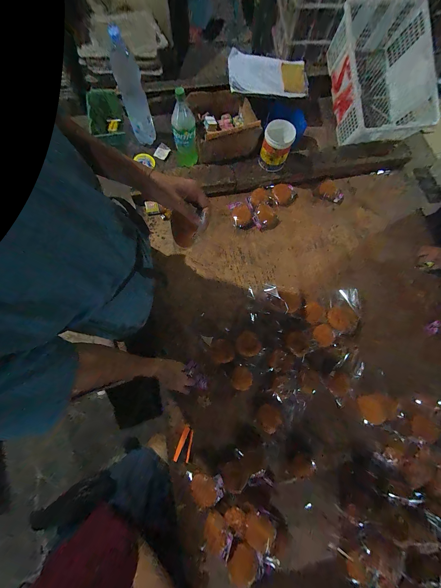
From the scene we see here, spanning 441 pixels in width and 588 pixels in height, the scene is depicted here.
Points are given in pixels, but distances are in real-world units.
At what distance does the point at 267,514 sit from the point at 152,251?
90.9 centimetres

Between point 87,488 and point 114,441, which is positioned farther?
point 114,441

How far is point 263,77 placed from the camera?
0.914 m

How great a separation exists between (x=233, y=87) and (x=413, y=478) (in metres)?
1.518

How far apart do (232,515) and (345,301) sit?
2.517 ft

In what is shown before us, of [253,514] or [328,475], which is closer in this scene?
[253,514]

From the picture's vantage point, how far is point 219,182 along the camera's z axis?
0.909 m

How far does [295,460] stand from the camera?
66.2 centimetres

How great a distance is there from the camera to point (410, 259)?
0.891 metres

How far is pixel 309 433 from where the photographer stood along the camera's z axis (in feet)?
2.305

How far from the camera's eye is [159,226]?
879 mm

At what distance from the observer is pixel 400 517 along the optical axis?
0.613m

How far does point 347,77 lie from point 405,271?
819mm

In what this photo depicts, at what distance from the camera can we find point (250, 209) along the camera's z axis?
881 millimetres

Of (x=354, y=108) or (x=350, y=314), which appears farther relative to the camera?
(x=354, y=108)

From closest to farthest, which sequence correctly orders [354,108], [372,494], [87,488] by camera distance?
[372,494]
[87,488]
[354,108]

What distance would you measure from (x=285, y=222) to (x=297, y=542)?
1.057 m

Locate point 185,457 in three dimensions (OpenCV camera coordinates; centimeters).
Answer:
(-10.7, 49.9, 65.9)

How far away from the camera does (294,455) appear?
668mm

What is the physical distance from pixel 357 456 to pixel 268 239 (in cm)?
79.9

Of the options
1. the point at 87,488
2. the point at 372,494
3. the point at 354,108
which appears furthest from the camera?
the point at 354,108

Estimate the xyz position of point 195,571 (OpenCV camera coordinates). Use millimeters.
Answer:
(-70, 772, 598)

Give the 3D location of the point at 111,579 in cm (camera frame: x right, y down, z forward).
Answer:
(-26.8, 70.4, 53.1)
